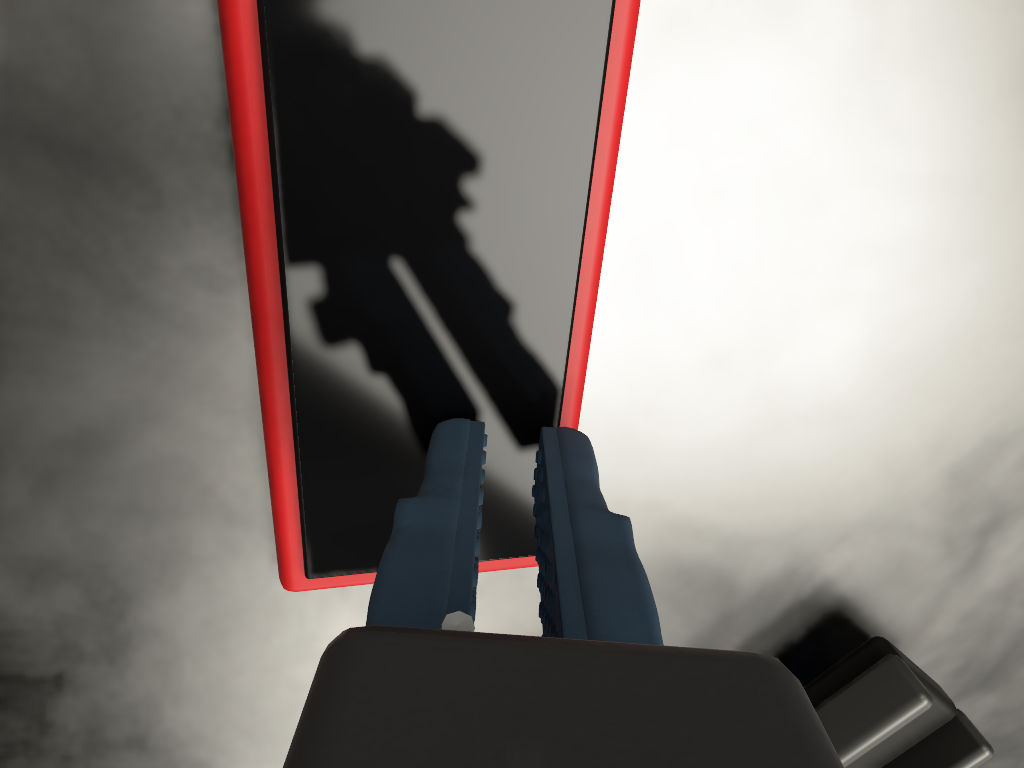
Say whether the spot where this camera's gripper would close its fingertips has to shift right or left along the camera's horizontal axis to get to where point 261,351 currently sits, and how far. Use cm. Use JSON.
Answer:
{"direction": "left", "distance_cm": 5.0}

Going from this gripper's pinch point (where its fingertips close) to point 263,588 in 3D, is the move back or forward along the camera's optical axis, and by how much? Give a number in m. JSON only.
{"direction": "forward", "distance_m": 0.024}

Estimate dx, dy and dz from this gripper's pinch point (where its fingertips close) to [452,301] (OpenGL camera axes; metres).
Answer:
(-0.012, 0.033, 0.017)

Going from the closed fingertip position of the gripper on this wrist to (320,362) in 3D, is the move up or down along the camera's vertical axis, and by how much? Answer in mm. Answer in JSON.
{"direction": "up", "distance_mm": 21}

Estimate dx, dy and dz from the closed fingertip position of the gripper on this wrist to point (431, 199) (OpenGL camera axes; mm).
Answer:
(-15, 51, 29)

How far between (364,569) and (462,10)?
0.125 m

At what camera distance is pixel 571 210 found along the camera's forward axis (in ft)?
0.481

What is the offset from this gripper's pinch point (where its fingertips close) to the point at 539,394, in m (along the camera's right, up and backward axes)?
(0.007, 0.014, 0.001)

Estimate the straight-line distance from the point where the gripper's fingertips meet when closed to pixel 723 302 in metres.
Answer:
0.063

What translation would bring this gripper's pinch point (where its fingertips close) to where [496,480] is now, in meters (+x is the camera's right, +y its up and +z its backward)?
(-0.003, -0.006, -0.009)

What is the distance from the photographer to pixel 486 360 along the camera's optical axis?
160mm

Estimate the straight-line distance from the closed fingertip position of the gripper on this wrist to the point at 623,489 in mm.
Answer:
47

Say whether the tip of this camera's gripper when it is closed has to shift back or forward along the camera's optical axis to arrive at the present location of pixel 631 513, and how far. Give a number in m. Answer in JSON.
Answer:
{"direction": "forward", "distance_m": 0.039}

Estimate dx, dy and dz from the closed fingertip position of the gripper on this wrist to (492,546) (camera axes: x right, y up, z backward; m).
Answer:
(-0.004, -0.024, -0.020)

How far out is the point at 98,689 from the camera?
0.196 meters

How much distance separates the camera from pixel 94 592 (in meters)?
0.180

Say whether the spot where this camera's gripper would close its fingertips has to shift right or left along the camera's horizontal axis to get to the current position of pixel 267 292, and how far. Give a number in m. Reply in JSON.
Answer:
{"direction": "left", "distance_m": 0.047}

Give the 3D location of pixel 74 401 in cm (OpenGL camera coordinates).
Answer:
(-9.1, -0.4, -15.5)

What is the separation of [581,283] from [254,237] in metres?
0.066

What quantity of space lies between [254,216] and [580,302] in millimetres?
68
